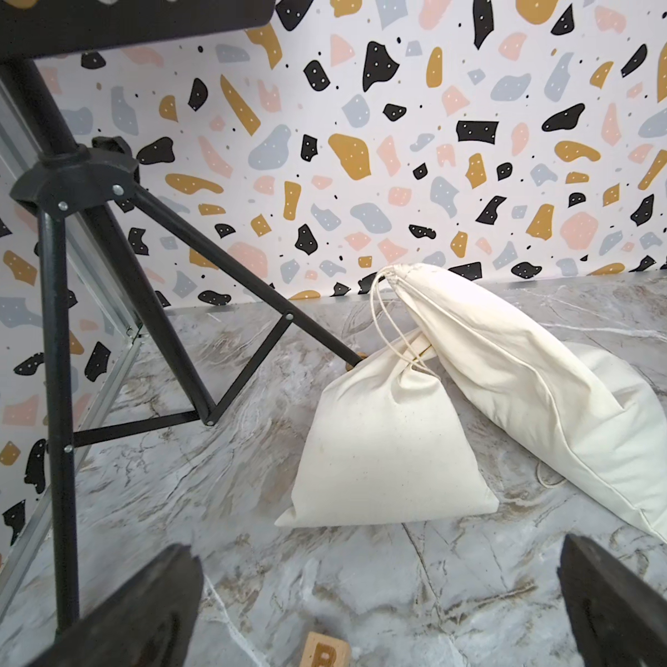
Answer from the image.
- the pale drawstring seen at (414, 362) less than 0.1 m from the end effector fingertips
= no
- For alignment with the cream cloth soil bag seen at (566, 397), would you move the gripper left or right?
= right
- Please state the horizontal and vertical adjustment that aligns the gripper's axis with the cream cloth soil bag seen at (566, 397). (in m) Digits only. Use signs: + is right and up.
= [0.136, -0.066]
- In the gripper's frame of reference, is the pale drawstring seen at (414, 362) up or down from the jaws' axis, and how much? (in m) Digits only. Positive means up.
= -0.062
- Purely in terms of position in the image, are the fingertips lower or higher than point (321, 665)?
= higher
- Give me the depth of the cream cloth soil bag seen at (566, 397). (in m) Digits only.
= 0.272
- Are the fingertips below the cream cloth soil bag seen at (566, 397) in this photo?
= yes
